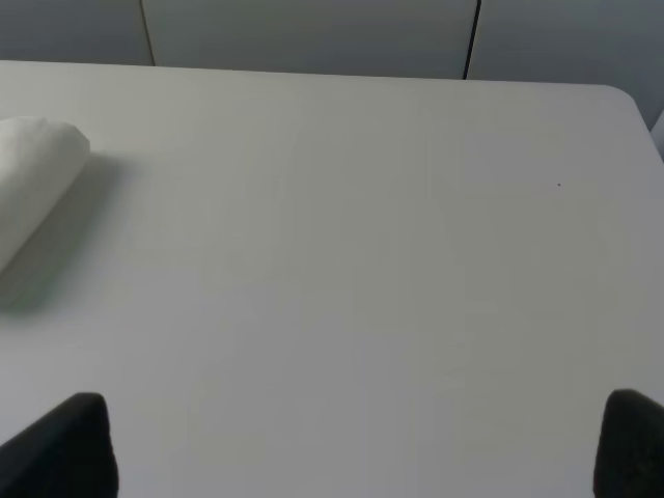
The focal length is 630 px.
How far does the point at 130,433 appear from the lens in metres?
0.379

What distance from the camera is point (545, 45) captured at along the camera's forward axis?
71.4 cm

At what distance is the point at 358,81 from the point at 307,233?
0.673 ft

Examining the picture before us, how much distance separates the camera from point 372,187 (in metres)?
0.526

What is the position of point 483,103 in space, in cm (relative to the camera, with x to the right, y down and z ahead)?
(14.2, -14.1, 60.4)

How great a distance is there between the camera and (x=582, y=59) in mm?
726

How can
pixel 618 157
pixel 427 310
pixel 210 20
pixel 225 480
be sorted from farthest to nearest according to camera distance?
pixel 210 20, pixel 618 157, pixel 427 310, pixel 225 480

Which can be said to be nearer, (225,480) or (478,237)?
(225,480)

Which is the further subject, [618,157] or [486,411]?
[618,157]

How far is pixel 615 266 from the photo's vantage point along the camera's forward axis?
0.480m

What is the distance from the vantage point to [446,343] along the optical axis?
43.0 centimetres

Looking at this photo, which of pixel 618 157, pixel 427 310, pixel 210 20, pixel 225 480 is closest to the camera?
pixel 225 480

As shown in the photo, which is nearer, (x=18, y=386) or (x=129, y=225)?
(x=18, y=386)

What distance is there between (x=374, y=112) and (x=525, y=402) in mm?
304

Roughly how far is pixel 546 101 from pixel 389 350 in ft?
1.068

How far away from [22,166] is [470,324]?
1.134 feet

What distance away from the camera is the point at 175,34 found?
2.397ft

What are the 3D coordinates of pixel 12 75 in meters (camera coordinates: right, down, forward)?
(-0.302, -0.166, 0.600)

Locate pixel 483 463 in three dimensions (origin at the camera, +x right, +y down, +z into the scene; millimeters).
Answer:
(88, 125, 376)

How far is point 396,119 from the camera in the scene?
58.4 centimetres

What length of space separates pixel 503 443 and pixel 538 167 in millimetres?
261

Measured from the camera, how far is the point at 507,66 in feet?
2.412

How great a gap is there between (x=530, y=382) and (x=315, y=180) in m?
0.234
